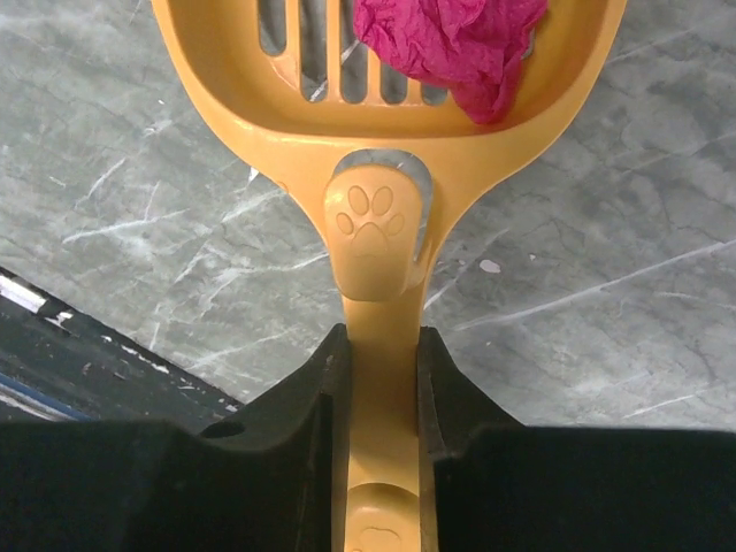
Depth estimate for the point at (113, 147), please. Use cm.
17.2 cm
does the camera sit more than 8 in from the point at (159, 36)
no
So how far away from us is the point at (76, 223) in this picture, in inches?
7.6 in
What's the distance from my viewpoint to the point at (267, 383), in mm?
232 mm
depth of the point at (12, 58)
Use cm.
15.9 cm
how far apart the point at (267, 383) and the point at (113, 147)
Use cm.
11.6 cm
